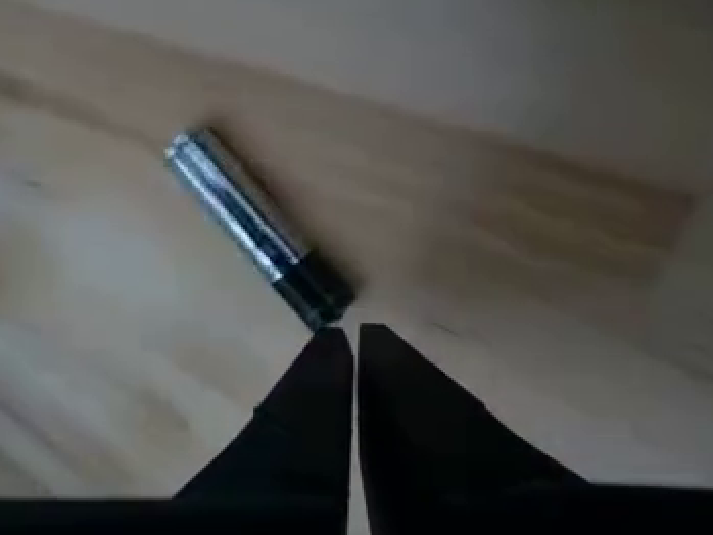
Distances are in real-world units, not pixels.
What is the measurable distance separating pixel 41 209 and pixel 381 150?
0.114m

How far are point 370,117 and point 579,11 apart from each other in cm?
3.3

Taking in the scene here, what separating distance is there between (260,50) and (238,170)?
0.078 ft

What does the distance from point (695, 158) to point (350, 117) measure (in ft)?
0.152

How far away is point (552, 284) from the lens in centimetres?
9.9

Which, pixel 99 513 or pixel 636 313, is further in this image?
pixel 636 313

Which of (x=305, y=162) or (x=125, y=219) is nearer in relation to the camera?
(x=305, y=162)

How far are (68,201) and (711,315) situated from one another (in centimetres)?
14.0

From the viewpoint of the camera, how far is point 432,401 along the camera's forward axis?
7.8 centimetres

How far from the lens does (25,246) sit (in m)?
0.190

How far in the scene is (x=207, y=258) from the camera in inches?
5.61

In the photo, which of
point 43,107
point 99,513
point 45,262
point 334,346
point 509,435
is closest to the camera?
point 99,513

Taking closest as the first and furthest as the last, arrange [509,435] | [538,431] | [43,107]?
1. [509,435]
2. [538,431]
3. [43,107]

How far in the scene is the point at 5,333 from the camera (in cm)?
23.9

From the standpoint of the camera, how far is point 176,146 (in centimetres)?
12.2

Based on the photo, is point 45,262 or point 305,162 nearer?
point 305,162

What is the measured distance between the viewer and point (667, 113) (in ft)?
0.258

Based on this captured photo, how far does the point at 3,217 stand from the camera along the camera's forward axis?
18.8 centimetres

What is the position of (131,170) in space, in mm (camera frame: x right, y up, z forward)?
(-49, 21, 141)

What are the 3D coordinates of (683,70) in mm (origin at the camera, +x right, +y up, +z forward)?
(35, 21, 76)

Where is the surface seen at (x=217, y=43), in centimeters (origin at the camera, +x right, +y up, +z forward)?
(-2.3, 3.7, 10.8)

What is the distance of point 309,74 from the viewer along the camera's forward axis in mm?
102

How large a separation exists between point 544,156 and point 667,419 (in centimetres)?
4.3
